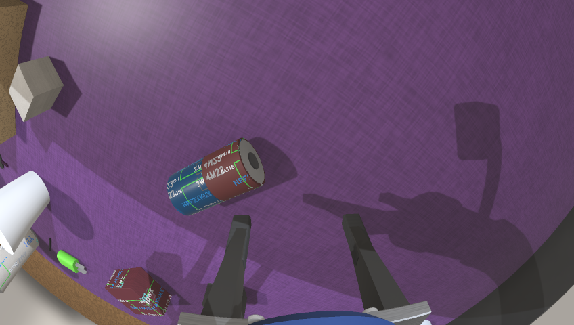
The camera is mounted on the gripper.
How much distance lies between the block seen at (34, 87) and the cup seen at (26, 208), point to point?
15.4 centimeters

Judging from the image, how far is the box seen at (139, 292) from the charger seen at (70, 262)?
15.8 centimeters

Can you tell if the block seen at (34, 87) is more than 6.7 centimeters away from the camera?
yes

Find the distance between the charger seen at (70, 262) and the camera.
24.3 centimeters

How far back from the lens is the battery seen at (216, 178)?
13.9 centimeters

